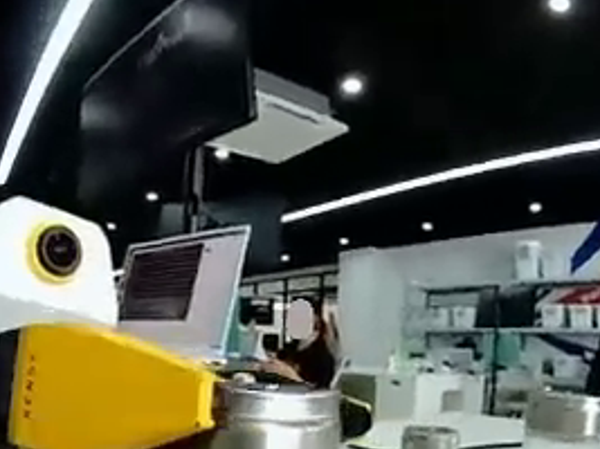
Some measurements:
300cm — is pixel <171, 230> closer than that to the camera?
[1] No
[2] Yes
[2] Yes
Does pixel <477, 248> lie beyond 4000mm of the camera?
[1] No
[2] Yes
[2] Yes
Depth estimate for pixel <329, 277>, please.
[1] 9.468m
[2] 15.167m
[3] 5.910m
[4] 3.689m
[3] 5.910m
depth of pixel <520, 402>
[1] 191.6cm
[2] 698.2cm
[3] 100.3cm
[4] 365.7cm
[4] 365.7cm
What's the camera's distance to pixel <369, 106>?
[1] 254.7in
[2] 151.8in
[2] 151.8in
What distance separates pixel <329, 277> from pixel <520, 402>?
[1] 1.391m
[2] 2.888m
[2] 2.888m
